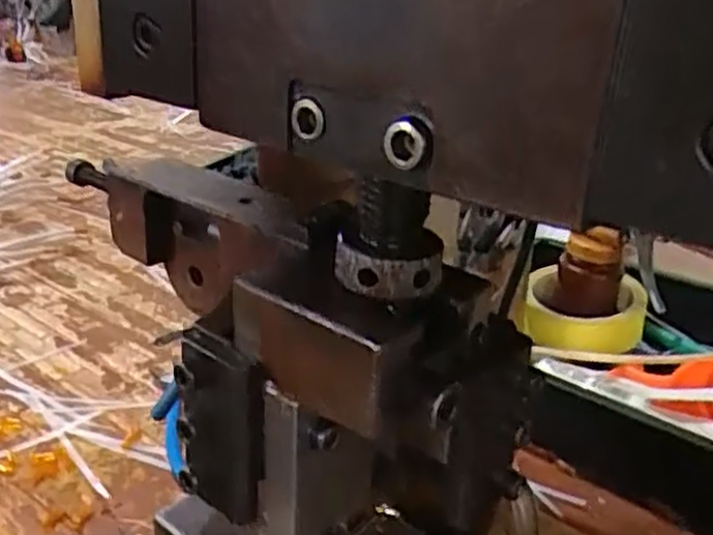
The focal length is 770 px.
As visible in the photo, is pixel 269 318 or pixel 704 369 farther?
pixel 704 369

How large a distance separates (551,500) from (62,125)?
3.290 feet

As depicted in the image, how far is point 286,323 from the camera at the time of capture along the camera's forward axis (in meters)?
0.21

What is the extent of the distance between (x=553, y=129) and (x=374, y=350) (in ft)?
0.23

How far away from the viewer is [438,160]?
0.17 meters

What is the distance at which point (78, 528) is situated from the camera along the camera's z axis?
456 mm

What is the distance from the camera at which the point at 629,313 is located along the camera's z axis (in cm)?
59.9

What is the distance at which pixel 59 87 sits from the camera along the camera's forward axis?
1381 millimetres

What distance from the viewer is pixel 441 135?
173 millimetres

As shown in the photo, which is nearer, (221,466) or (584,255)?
(221,466)

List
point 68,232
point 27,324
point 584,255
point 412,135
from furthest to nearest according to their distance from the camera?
1. point 68,232
2. point 27,324
3. point 584,255
4. point 412,135

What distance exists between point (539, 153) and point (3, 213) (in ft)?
2.78

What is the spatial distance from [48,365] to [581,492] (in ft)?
1.37

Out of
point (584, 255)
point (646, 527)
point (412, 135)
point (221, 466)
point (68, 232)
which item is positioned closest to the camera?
point (412, 135)

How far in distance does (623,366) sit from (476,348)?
372mm

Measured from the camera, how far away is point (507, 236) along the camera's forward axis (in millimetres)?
537

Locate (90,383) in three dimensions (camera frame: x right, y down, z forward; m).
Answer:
(-0.213, 0.093, 0.596)

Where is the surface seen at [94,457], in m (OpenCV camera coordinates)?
(-0.181, 0.132, 0.515)

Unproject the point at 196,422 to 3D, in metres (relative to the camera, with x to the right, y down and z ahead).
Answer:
(-0.052, 0.050, 0.242)

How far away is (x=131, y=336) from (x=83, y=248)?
19.7 centimetres

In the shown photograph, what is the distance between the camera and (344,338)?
0.20 meters

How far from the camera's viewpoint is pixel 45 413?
0.55 m
